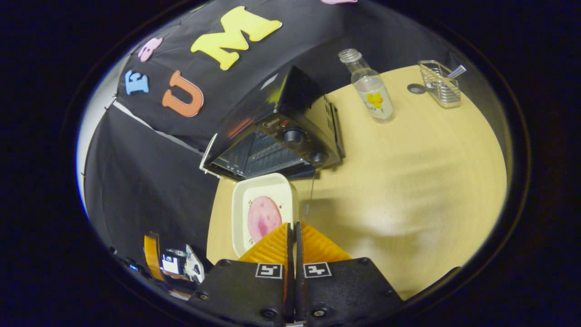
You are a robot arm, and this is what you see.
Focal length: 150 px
(1) Length of the straight line joining the spot at pixel [185, 159] and the spot at pixel [377, 108]?
1. 112.2 cm
2. 527.4 cm
3. 243.2 cm
4. 1143.5 cm
Solution: 1
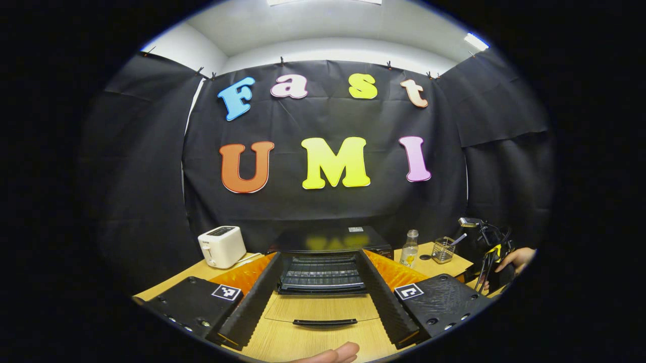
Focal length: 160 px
(2) Length of the straight line joining the spot at pixel [379, 93] and the spot at pixel [259, 129]?
1. 112.5 cm
2. 74.3 cm
3. 49.1 cm
4. 170.4 cm
Solution: 2
